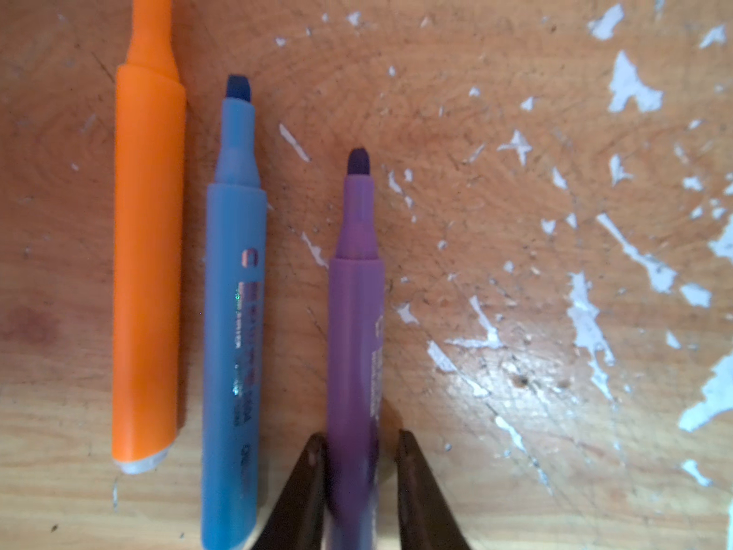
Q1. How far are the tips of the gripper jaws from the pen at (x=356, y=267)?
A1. 5.4 cm

